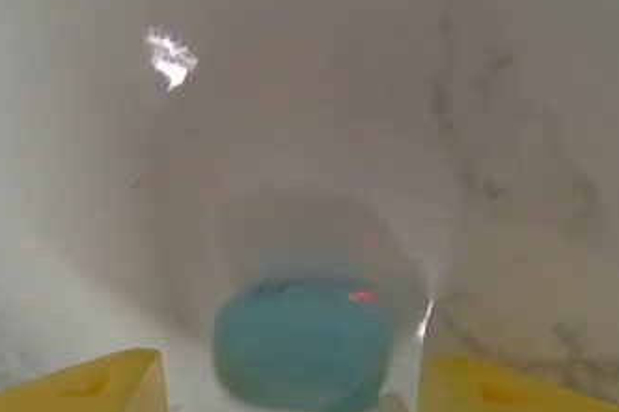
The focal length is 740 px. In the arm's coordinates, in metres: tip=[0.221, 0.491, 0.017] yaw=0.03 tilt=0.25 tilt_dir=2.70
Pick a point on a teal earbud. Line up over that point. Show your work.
Teal earbud: pixel (302, 345)
Going straight down, the gripper lands at: (292, 383)
Error right in the image ≈ 0.001 m
Error up in the image ≈ 0.007 m
Image right, in the arm's axes = (cos(yaw), sin(yaw)) = (cos(0.03), sin(0.03)) = (1.000, 0.030)
Image up, in the arm's axes = (-sin(yaw), cos(yaw)) = (-0.030, 1.000)
Move = error right × image right + error up × image up = 0.001 × (1.000, 0.030) + 0.007 × (-0.030, 1.000) = (0.001, 0.007) m
New position = tip + move = (0.221, 0.491) + (0.001, 0.007) = (0.222, 0.498) m
Length of the move = √(0.001² + 0.007²) = 0.007 m
Lined up already (within 0.02 m)? 0.007 < 0.02, so yes
